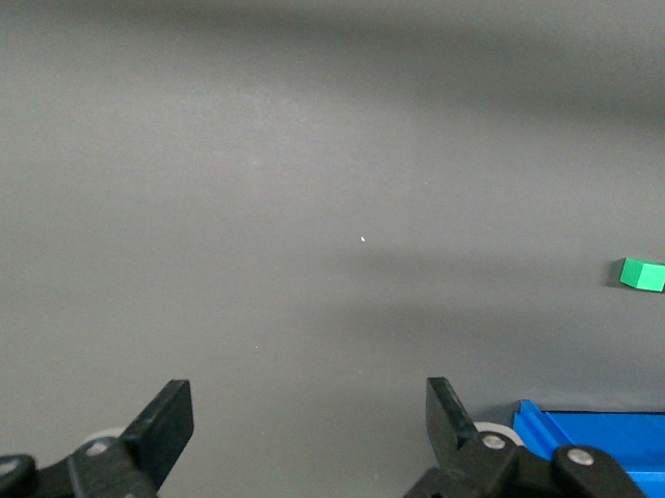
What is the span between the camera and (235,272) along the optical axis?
574 millimetres

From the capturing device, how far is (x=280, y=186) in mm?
550

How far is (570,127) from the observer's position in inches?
20.90

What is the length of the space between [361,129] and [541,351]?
0.416m

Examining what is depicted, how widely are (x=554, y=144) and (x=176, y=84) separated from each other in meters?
0.508

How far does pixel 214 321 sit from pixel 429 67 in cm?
45.7

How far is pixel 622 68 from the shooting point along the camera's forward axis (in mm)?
516

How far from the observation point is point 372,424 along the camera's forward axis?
24.26 inches

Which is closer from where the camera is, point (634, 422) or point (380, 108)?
point (380, 108)

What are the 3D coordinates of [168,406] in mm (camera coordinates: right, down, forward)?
(-55, 50, 131)

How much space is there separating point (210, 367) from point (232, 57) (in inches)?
17.17

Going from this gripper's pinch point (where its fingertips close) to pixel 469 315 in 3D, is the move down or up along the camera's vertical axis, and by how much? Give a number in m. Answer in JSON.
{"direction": "down", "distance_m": 0.028}

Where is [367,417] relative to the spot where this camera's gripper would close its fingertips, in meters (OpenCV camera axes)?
(0.059, 0.189, 0.450)

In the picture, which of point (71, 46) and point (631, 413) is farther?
point (631, 413)

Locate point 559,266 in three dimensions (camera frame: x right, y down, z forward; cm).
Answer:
(31.8, 1.8, 57.0)

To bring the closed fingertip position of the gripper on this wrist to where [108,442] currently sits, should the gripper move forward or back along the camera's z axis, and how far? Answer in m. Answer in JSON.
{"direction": "back", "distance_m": 0.056}

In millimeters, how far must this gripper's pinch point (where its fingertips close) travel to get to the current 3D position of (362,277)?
412

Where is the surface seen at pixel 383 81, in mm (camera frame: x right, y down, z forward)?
(63, -224, 522)

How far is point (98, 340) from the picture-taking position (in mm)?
595

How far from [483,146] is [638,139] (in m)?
0.207

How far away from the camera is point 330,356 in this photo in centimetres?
59.6

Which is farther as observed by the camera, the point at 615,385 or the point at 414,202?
the point at 615,385

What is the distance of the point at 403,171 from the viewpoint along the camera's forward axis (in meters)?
0.544

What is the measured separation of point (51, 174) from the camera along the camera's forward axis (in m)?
0.550

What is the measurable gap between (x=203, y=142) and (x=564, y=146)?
1.592 ft
